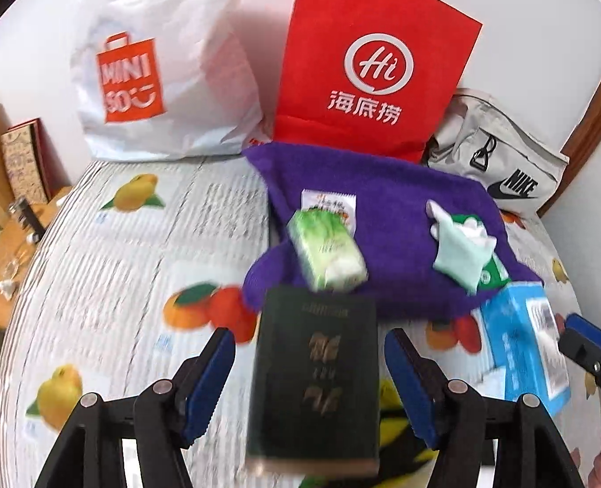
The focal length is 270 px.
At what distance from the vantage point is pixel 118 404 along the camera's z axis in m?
0.063

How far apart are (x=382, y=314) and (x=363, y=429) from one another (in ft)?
0.364

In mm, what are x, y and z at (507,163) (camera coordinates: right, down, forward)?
(342, -142, 344)

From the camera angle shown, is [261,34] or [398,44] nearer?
[398,44]

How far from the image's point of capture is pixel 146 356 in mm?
182

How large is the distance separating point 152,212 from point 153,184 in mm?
47

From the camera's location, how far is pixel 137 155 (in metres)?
0.296

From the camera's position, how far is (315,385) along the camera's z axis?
140 mm

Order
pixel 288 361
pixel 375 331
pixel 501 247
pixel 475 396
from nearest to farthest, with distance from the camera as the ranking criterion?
1. pixel 475 396
2. pixel 288 361
3. pixel 375 331
4. pixel 501 247

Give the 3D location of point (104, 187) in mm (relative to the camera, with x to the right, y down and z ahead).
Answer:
(-251, -76, 277)

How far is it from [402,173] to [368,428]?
1.079 ft

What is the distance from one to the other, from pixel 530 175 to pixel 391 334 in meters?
0.481

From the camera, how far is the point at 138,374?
0.561ft

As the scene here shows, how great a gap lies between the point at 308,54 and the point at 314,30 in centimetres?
3.4

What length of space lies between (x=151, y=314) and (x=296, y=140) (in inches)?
11.51

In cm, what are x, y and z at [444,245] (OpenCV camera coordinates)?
(15.3, 0.0, 26.3)

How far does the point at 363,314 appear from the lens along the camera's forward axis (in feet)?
0.571

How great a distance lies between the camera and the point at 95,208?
10.11 inches

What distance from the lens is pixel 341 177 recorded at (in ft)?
1.126

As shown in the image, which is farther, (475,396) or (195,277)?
(195,277)

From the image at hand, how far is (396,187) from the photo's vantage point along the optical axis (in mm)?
364

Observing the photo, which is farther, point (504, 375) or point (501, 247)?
point (501, 247)

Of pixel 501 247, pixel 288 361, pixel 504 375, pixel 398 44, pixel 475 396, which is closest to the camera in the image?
pixel 475 396
